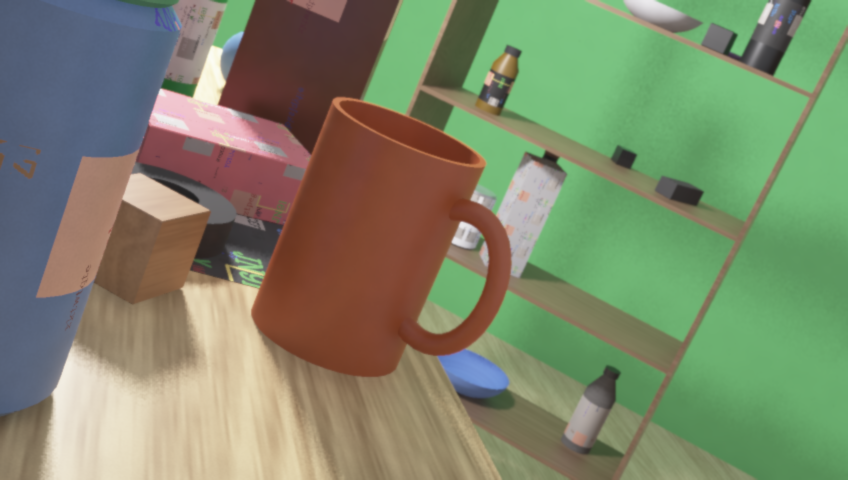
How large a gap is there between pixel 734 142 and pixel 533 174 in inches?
47.53

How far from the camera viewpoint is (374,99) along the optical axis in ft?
10.625

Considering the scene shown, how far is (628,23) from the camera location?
9.640 ft

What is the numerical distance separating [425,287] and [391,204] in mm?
48

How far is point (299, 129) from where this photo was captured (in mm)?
696

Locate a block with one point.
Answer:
(151, 241)

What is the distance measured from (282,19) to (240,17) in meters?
2.796

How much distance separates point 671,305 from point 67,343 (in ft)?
9.096

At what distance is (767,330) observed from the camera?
9.512 feet

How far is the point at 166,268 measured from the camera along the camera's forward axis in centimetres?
45.4

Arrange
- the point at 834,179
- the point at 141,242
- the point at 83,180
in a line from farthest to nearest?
the point at 834,179, the point at 141,242, the point at 83,180

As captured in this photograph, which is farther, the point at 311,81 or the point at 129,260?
the point at 311,81

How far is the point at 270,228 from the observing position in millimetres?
605

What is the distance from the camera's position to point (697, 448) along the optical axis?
2.993m

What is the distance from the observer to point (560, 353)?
122.80 inches

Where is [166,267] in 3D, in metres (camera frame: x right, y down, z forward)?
(-0.110, 0.012, 0.454)

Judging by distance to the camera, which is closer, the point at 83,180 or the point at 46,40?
the point at 46,40

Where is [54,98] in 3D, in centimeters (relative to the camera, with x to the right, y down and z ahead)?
(-9.9, -3.8, 28.6)
